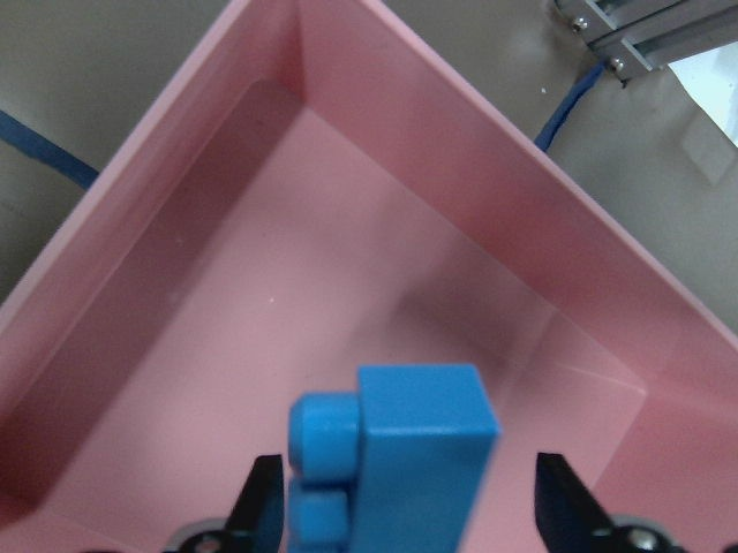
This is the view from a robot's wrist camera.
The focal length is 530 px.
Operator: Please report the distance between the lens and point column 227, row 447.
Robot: 0.264 m
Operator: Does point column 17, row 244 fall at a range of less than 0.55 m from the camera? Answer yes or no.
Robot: yes
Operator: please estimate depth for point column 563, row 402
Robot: 0.324 m
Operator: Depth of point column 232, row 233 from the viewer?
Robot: 0.253 m
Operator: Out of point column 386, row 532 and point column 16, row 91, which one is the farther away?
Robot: point column 16, row 91
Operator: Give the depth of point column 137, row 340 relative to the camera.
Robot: 0.246 m
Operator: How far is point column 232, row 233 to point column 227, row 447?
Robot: 0.106 m
